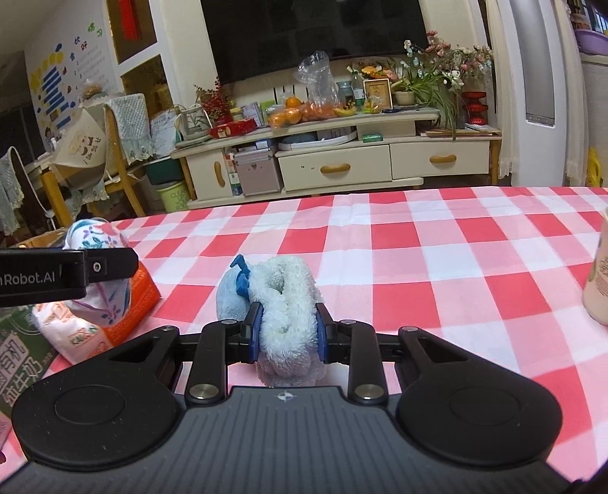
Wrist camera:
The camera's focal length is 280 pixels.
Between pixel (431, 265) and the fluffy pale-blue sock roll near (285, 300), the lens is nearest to the fluffy pale-blue sock roll near (285, 300).
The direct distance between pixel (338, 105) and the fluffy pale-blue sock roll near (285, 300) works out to 127.6 cm.
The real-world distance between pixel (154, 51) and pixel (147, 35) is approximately 15.5 cm.
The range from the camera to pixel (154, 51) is 134.8 cm.
